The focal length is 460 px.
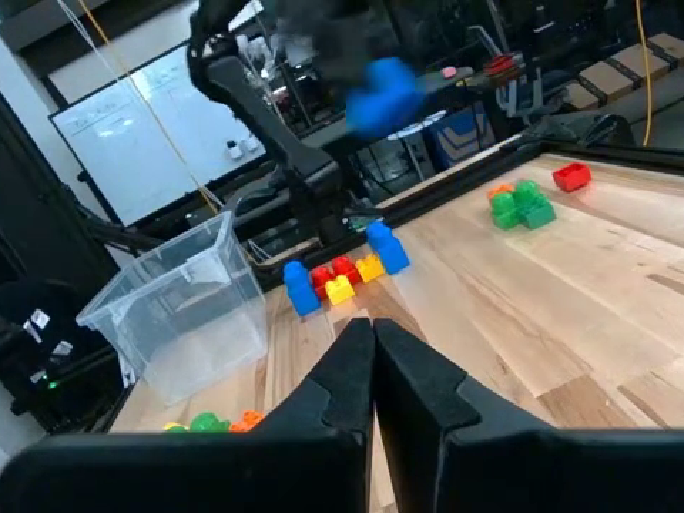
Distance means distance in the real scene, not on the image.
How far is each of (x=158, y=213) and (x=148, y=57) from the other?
1.14 m

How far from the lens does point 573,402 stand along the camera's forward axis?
30.3 cm

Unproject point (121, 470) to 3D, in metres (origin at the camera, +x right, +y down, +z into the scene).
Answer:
(-0.017, 0.017, 0.035)

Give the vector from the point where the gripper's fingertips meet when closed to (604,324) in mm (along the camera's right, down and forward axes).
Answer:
(190, 32, 242)

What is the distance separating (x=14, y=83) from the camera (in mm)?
3172

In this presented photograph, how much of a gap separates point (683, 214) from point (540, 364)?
223 mm

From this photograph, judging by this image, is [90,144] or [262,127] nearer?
[262,127]

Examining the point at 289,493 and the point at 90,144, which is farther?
the point at 90,144

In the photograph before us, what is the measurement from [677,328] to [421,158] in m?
3.19

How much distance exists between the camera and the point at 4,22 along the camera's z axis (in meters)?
3.12

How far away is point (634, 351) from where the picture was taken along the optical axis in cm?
31.7

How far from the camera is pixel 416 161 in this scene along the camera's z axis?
3.38m

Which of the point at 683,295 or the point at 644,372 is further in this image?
the point at 683,295

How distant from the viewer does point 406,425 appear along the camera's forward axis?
7.5 centimetres

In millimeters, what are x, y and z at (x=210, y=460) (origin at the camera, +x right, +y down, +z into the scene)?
(-10, 16, 35)

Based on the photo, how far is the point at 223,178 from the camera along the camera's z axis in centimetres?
349.5

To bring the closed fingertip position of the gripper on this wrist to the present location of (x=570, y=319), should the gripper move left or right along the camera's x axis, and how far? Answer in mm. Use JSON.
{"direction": "right", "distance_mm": 175}

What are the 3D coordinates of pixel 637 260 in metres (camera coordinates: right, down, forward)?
(0.255, 0.003, 0.402)

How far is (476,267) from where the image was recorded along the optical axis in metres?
0.52

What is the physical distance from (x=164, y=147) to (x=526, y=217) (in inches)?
130.14

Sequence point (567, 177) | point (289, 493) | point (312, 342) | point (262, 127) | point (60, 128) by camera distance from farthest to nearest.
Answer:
point (60, 128) → point (262, 127) → point (567, 177) → point (312, 342) → point (289, 493)

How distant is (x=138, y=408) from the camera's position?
0.59 metres

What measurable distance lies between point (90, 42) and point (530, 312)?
3773 mm

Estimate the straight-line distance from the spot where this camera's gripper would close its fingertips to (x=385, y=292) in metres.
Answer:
0.46

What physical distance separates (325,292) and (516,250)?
251mm

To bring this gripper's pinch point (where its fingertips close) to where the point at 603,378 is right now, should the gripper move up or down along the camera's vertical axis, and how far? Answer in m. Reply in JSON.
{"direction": "down", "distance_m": 0.062}

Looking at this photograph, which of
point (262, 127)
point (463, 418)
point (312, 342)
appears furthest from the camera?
point (262, 127)
